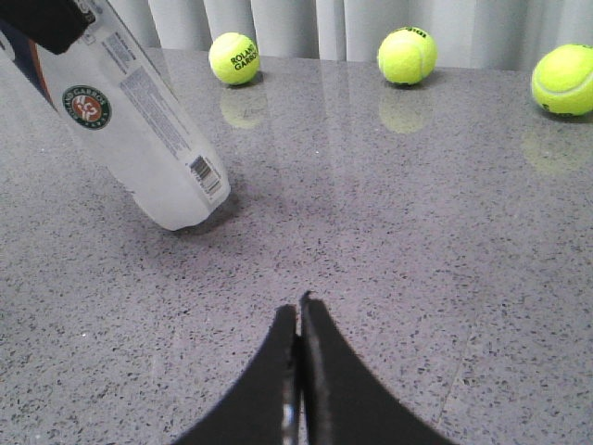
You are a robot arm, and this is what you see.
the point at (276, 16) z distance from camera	28 in
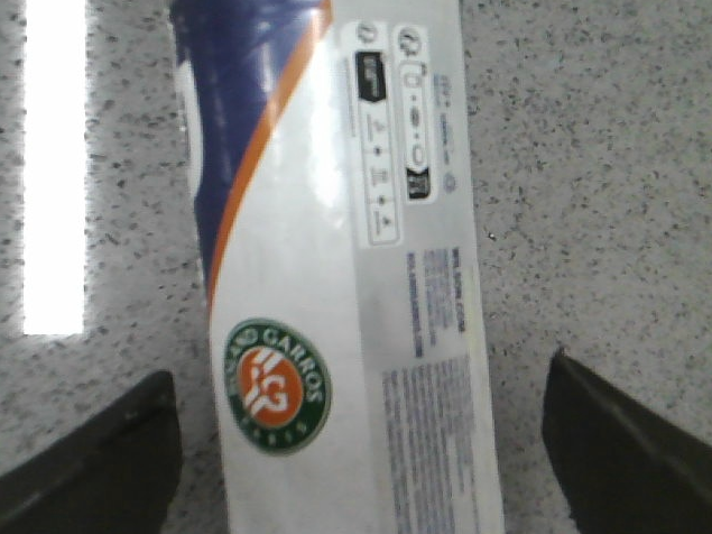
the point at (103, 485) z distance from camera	3 in
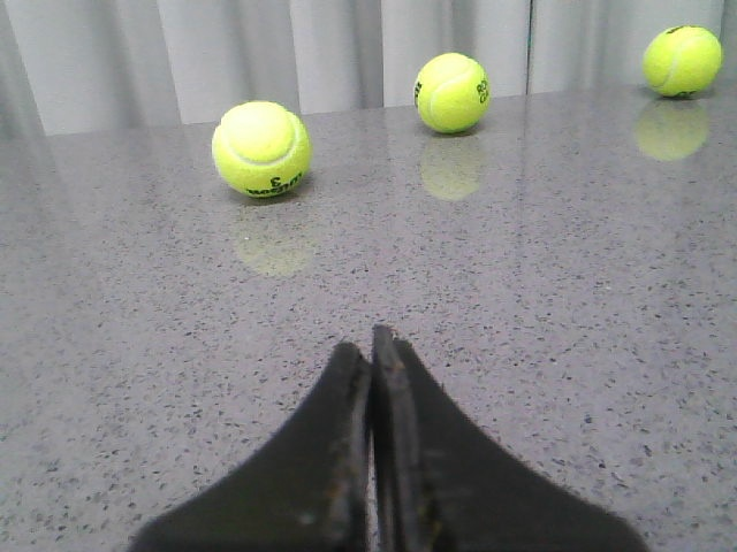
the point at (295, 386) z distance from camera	9 in
